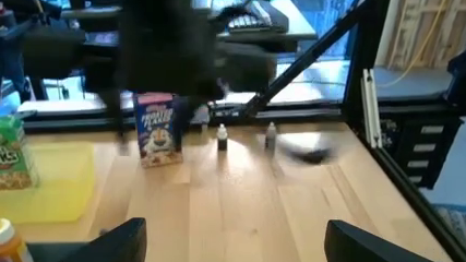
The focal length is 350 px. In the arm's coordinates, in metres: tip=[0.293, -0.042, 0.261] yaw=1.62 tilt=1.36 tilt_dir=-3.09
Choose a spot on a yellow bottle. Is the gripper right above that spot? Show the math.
Yellow bottle: pixel (6, 241)
Going straight down, the gripper lands: below the image
Error right in the image ≈ -0.218 m
Error up in the image ≈ 0.192 m
Image right, in the arm's axes = (cos(yaw), sin(yaw)) = (cos(1.62), sin(1.62)) = (-0.049, 0.999)
Image up, in the arm's axes = (-sin(yaw), cos(yaw)) = (-0.999, -0.049)
Move = error right · image right + error up · image up = -0.218 · (-0.049, 0.999) + 0.192 · (-0.999, -0.049) = (-0.181, -0.227) m
New position = tip + move = (0.293, -0.042) + (-0.181, -0.227) = (0.112, -0.269) m
Length of the move = √((-0.181)² + (-0.227)²) = 0.290 m
Lined up (within 0.02 m)? 0.290 ≥ 0.02, so no
